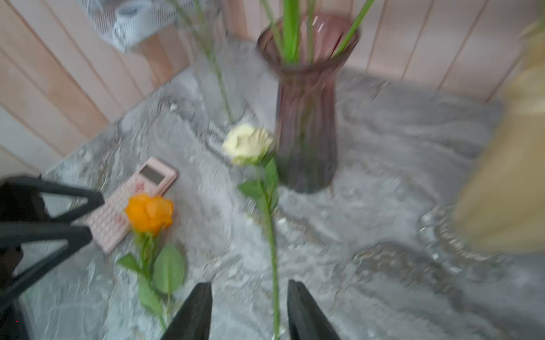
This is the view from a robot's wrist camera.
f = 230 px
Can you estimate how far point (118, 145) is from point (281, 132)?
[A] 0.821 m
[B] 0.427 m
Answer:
[B]
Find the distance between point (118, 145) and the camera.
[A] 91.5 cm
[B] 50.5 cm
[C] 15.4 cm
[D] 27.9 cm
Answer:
[B]
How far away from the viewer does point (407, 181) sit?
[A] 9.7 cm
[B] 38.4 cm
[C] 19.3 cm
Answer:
[B]
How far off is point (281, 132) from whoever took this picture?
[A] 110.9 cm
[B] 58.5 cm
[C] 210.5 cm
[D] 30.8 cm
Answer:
[D]
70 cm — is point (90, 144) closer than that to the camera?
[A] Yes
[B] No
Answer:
[A]
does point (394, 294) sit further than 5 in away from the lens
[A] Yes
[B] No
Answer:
[A]
